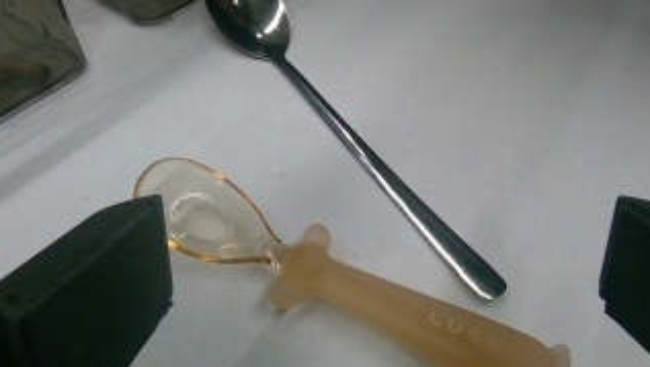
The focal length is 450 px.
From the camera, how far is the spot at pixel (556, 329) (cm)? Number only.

13.2

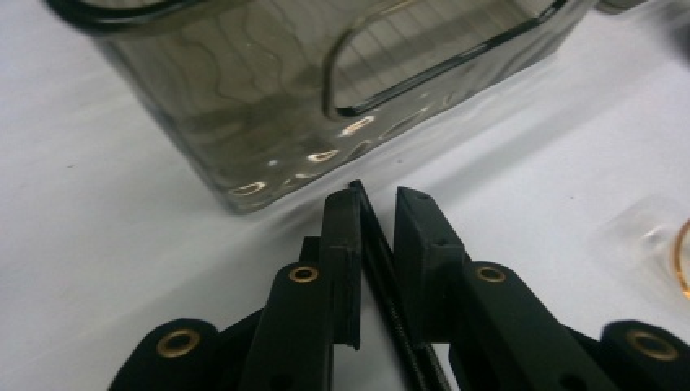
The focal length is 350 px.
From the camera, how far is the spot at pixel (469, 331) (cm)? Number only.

6.5

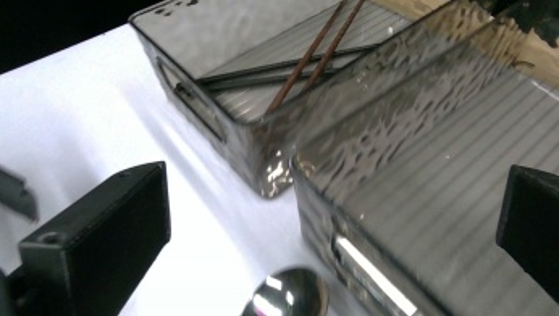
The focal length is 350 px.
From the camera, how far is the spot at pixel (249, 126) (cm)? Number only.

17.9

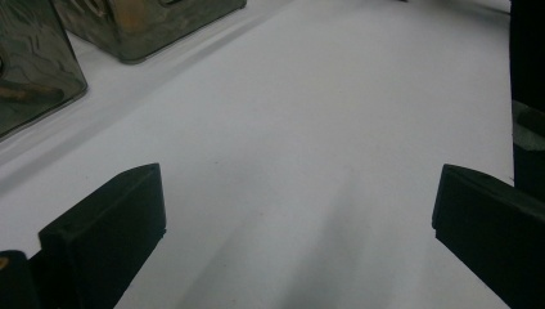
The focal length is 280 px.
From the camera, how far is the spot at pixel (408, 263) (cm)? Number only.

13.7

